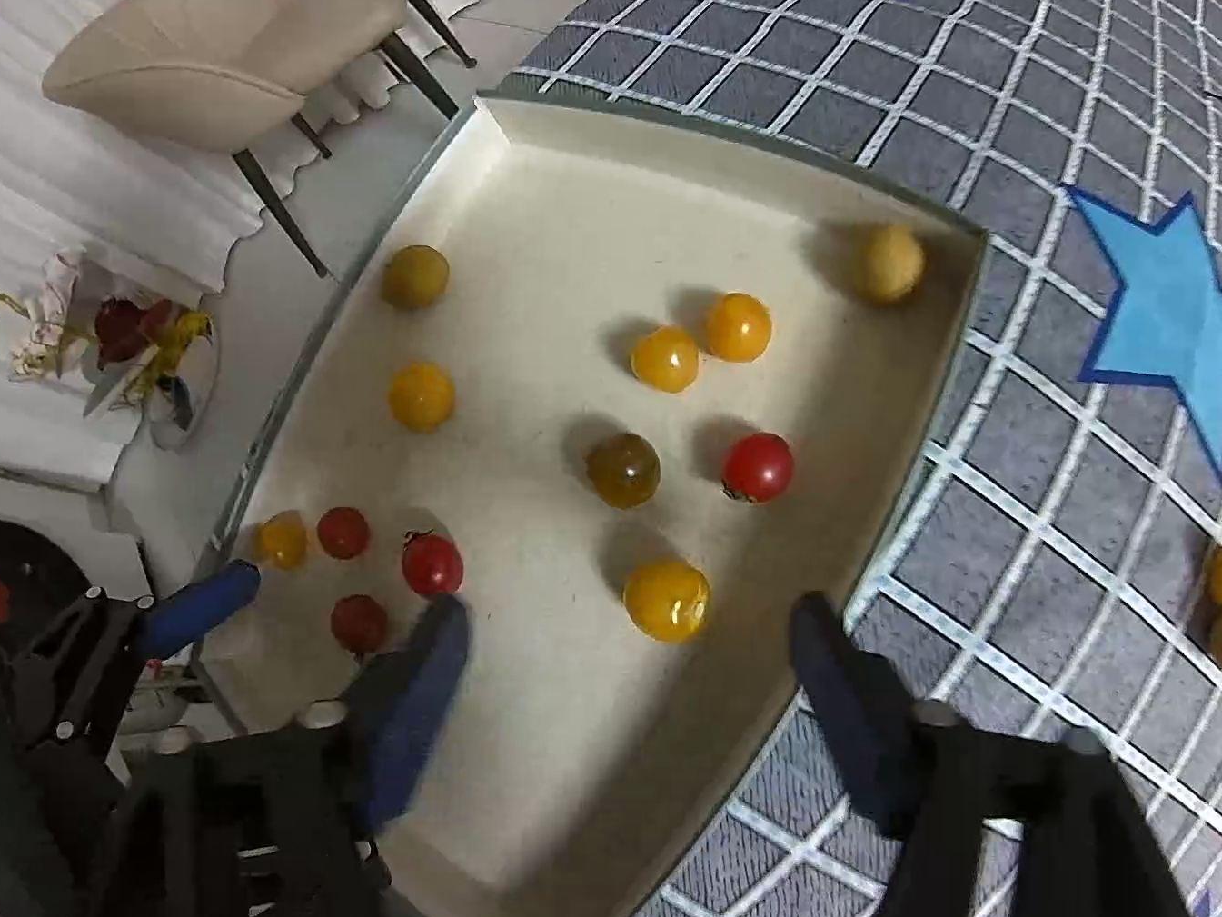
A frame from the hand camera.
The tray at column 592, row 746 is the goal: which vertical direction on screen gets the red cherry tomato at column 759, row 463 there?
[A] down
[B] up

A

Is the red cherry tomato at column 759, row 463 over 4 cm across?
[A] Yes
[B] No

B

